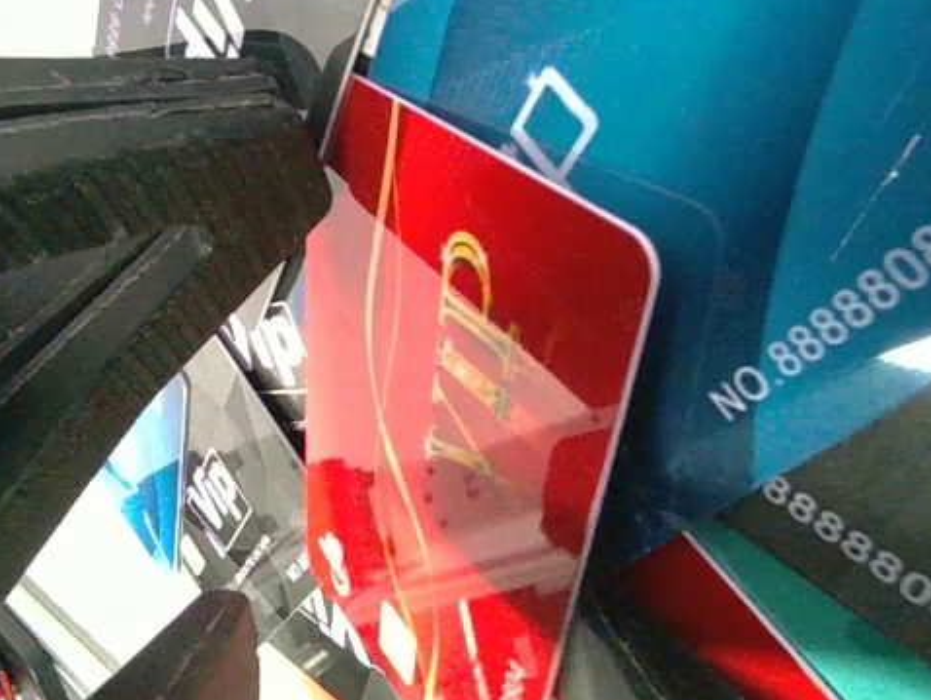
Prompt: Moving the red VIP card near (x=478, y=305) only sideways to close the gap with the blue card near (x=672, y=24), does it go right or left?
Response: right

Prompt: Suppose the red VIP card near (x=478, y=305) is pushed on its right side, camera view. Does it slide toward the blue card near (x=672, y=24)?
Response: no

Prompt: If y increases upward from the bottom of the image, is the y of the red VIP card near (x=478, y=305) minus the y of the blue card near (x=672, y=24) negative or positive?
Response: negative

